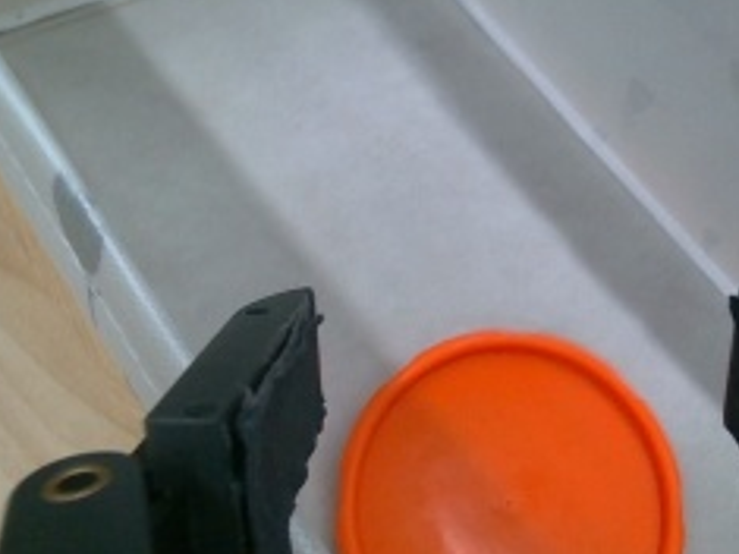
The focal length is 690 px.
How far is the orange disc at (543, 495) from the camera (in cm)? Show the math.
True size ≈ 15.3 cm
Edge pixels: (338, 495), (680, 495)
Apparent size = 680 − 338 = 342 px
Depth = focal length × true size / apparent size = 690 × 15.3 / 342 = 30.9 cm
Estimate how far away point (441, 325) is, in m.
0.34
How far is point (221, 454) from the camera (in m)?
0.07
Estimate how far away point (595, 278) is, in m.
0.36
